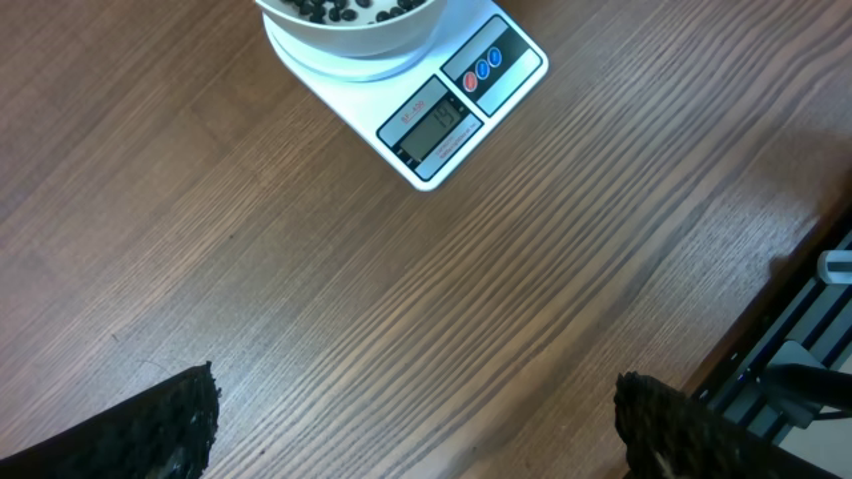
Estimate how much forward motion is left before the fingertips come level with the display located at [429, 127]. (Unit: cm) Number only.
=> 26.1
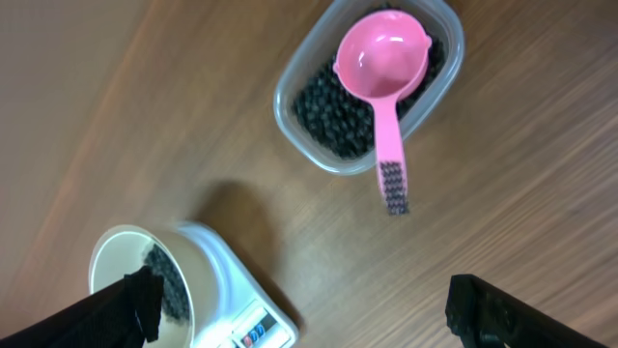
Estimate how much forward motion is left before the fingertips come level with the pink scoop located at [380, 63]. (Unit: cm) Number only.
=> 21.5
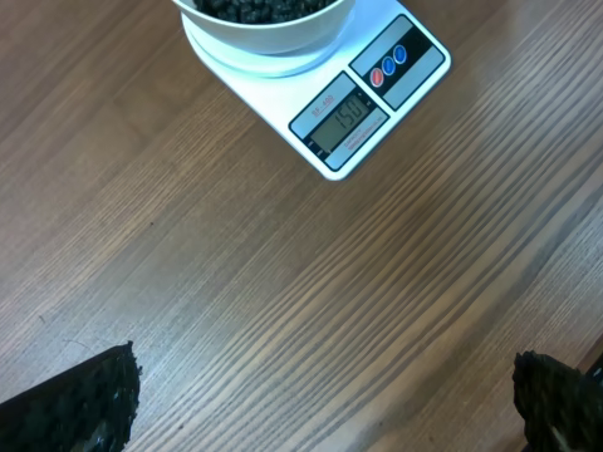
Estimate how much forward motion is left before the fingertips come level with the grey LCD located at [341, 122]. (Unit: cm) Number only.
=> 26.5
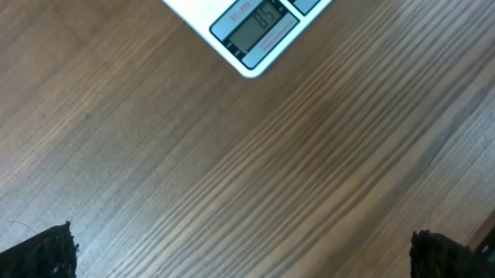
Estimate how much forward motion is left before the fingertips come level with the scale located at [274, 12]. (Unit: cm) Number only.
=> 27.3
